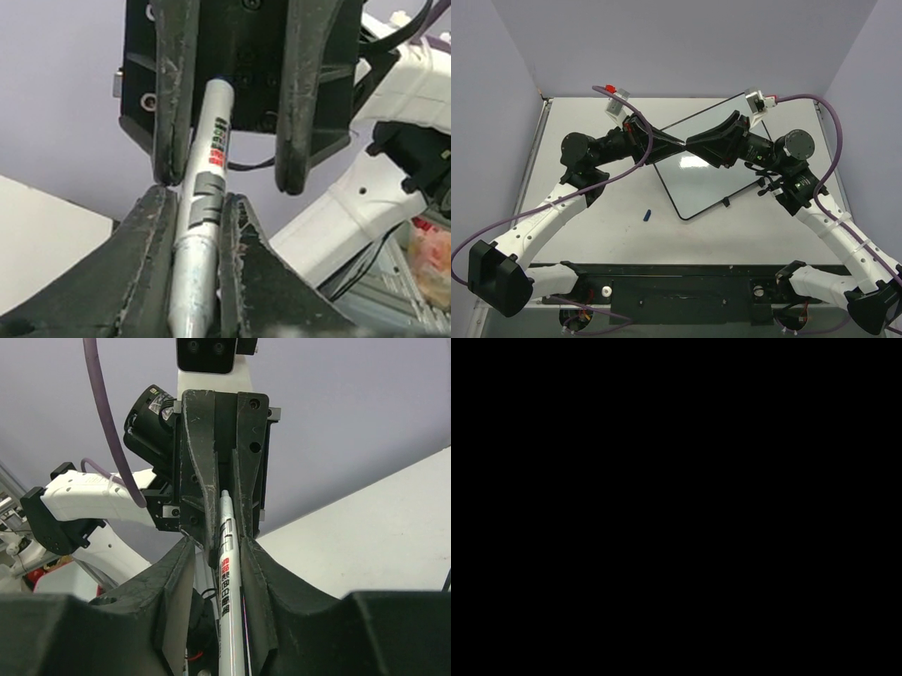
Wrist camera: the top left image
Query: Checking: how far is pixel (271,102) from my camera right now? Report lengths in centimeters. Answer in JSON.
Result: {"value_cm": 21.7}
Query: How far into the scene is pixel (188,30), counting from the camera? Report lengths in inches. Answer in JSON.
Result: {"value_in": 6.6}
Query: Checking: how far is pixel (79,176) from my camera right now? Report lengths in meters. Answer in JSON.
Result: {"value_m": 0.868}
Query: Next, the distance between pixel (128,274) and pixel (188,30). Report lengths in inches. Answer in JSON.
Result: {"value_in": 3.5}
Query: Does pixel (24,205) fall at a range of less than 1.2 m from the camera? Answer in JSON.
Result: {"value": true}
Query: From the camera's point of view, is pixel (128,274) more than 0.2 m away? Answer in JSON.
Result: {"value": false}
